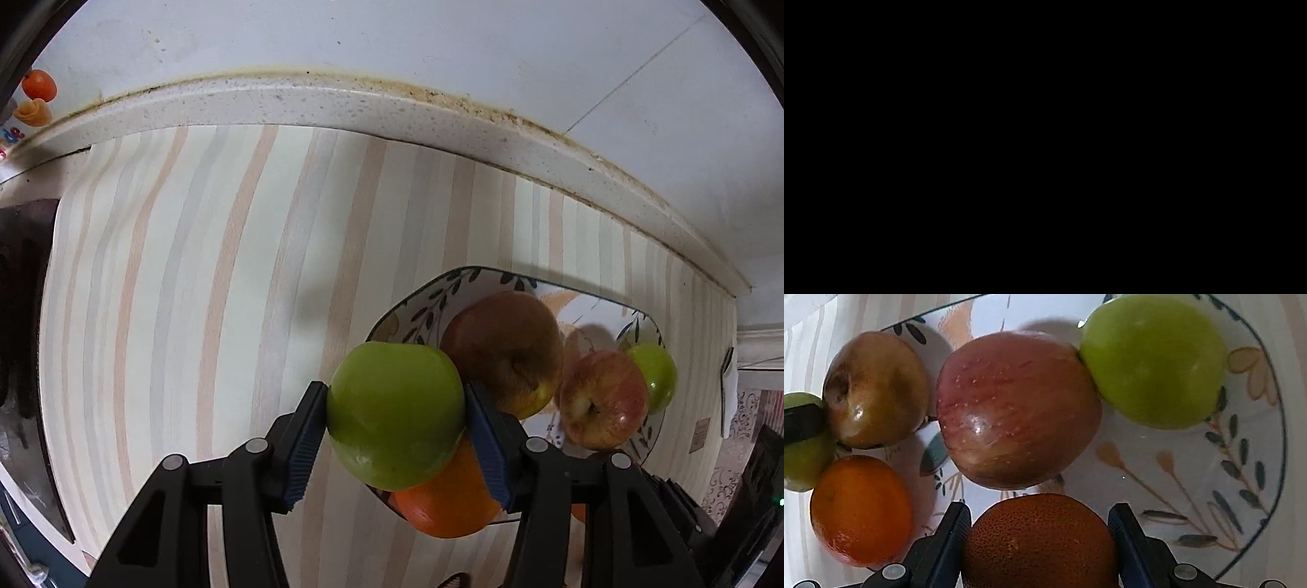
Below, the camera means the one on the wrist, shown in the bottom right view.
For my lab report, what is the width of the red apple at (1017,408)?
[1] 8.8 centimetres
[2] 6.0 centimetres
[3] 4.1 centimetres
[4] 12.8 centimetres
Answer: 2
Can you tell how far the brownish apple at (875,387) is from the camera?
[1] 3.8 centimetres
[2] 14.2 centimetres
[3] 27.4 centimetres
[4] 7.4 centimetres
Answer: 2
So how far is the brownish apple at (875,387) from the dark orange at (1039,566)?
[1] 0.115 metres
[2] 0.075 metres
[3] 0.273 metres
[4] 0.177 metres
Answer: 1
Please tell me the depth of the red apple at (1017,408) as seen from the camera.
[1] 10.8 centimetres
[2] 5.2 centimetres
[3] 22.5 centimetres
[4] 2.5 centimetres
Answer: 1
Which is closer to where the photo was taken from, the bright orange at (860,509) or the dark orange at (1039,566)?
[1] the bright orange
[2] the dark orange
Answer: 2
